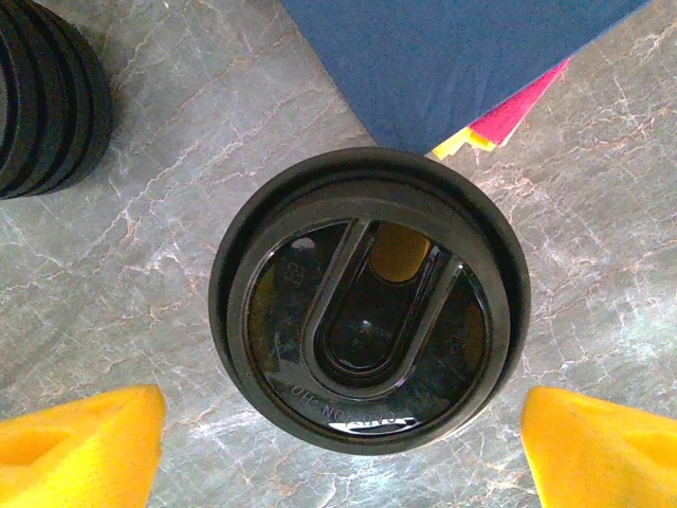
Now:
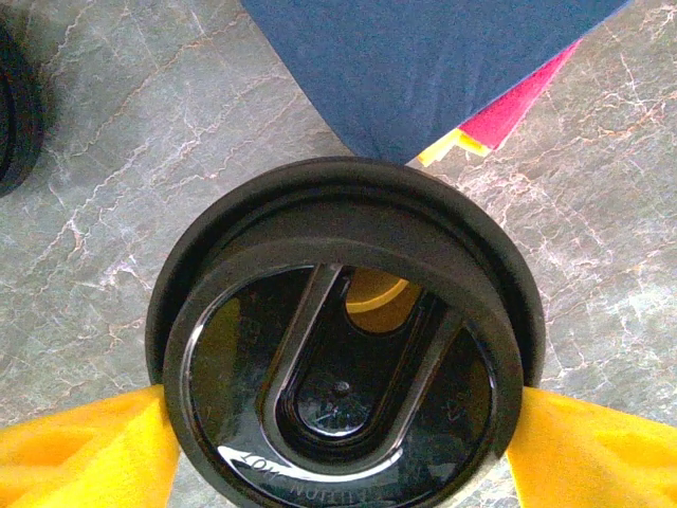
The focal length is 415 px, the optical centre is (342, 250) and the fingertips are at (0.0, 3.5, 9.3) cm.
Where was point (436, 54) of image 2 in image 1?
[451, 66]
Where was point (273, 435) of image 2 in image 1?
[310, 362]
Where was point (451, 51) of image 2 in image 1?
[464, 64]
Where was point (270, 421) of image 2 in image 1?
[308, 349]
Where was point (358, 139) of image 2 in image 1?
[385, 134]
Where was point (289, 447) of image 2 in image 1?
[322, 372]
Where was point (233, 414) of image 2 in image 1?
[278, 345]
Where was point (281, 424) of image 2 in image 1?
[317, 353]
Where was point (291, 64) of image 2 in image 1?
[333, 71]
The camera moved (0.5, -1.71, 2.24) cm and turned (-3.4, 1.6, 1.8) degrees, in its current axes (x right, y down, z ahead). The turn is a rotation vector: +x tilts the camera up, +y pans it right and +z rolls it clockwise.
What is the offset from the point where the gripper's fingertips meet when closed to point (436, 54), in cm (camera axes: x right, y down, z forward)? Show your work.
In image 1: (451, 66)
Lens distortion: small
With the camera's turn undone = (451, 66) rotated by (3.4, -1.6, -1.8) degrees = (435, 34)
Disparity in y = 34 - 54 = -20 px
Pixels from centre = 34 - 250 = -216 px
Depth = (focal length * move down - pixels from centre * move ahead) / disparity = (415 * (-1.71) - (-216) * 2.24) / (-20) = (-709.65 - (-483.84)) / (-20) = -225.81 / (-20) = 11.3 cm
Right of the camera = (x - centre x) * depth / focal length = (436 - 342) * 11.3 / 415 = 2.6 cm
Down from the camera = (y - centre y) * depth / focal length = (54 - 250) * 11.3 / 415 = -5.3 cm
Offset = (right, down, depth) - fingertips = (2.6, -5.3, 11.3) - (0.0, 3.5, 9.3) = (2.6, -8.8, 2.0) cm
Between the fingers? no
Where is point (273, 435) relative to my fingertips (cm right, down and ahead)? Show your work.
In image 1: (310, 362)
Lens distortion: small
With the camera's turn undone = (310, 362) rotated by (3.4, -1.6, -1.8) degrees = (302, 337)
Disparity in y = 337 - 435 = -98 px
Pixels from centre = 337 - 250 = 87 px
Depth = (focal length * move down - pixels from centre * move ahead) / disparity = (415 * (-1.71) - 87 * 2.24) / (-98) = (-709.65 - 194.88) / (-98) = -904.53 / (-98) = 9.2 cm
Right of the camera = (x - centre x) * depth / focal length = (273 - 342) * 9.2 / 415 = -1.5 cm
Down from the camera = (y - centre y) * depth / focal length = (435 - 250) * 9.2 / 415 = 4.1 cm
Offset = (right, down, depth) - fingertips = (-1.5, 4.1, 9.2) - (0.0, 3.5, 9.3) = (-1.5, 0.6, -0.1) cm
Between the fingers? yes
